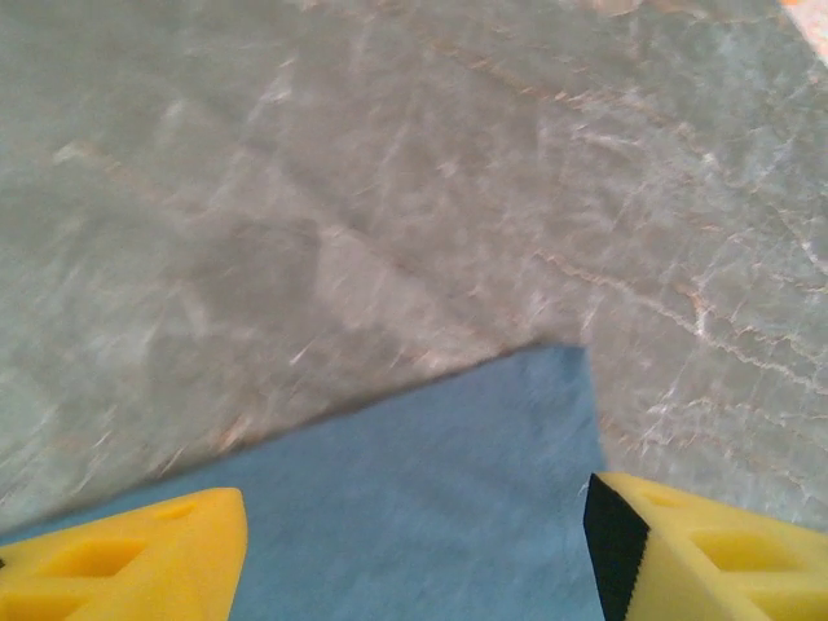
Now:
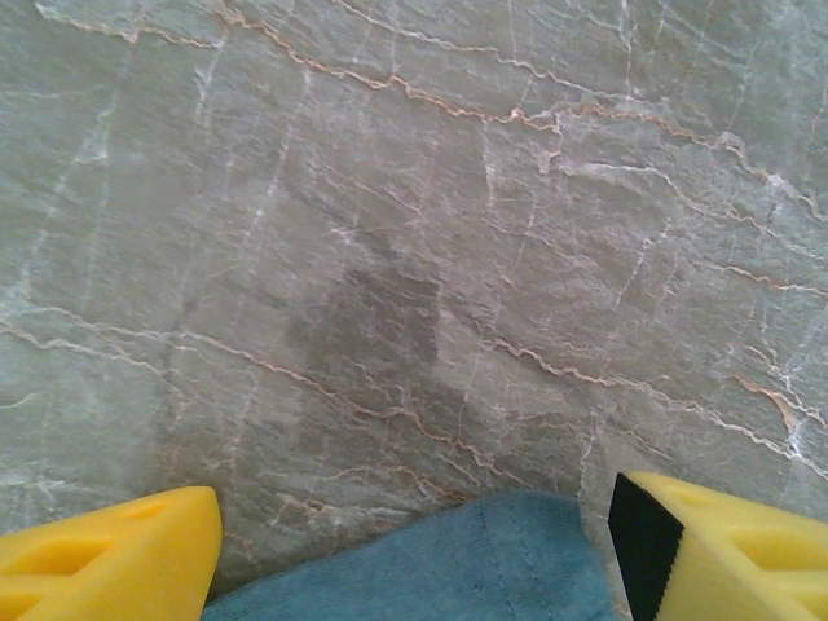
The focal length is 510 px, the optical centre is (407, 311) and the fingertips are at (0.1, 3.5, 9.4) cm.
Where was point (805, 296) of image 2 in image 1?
[715, 235]
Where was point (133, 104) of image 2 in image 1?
[307, 59]
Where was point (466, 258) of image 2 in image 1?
[522, 192]
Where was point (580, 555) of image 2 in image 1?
[583, 383]
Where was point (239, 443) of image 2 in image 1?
[374, 308]
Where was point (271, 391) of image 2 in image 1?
[396, 275]
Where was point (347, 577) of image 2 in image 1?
[431, 404]
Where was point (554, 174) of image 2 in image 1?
[579, 140]
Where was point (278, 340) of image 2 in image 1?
[401, 240]
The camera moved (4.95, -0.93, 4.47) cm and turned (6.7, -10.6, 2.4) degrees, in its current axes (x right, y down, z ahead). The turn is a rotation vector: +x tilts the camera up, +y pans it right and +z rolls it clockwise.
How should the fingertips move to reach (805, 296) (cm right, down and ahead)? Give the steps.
Match in image 1: (715, 235)
Lens distortion: small
Corrected for the turn = (715, 235) rotated by (-6.7, 10.6, -2.4) degrees = (853, 272)
Shift in x = 853 - 805 = 48 px
Pixels from centre = 853 - 407 = 446 px
Depth = (focal length · move right - pixels from centre · move ahead) / shift = (510 · 4.95 - 446 · 4.47) / 48 = (2524.5 - 1993.62) / 48 = 530.88 / 48 = 11.1 cm
Right of the camera = (x - centre x) · depth / focal length = (805 - 407) · 11.1 / 510 = 8.7 cm
Down from the camera = (y - centre y) · depth / focal length = (296 - 311) · 11.1 / 510 = -0.3 cm
Offset = (right, down, depth) - fingertips = (8.7, -0.3, 11.1) - (0.1, 3.5, 9.4) = (8.6, -3.8, 1.7) cm
Between the fingers? no
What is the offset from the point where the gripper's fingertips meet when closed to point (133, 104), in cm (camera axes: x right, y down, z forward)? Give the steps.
Match in image 1: (307, 59)
Lens distortion: small
Corrected for the turn = (307, 59) rotated by (-6.7, 10.6, -2.4) degrees = (397, 136)
Shift in x = 397 - 133 = 264 px
Pixels from centre = 397 - 407 = -10 px
Depth = (focal length · move right - pixels from centre · move ahead) / shift = (510 · 4.95 - (-10) · 4.47) / 264 = (2524.5 - (-44.7)) / 264 = 2569.2 / 264 = 9.7 cm
Right of the camera = (x - centre x) · depth / focal length = (133 - 407) · 9.7 / 510 = -5.2 cm
Down from the camera = (y - centre y) · depth / focal length = (104 - 311) · 9.7 / 510 = -3.9 cm
Offset = (right, down, depth) - fingertips = (-5.2, -3.9, 9.7) - (0.1, 3.5, 9.4) = (-5.3, -7.4, 0.3) cm
Between the fingers? no
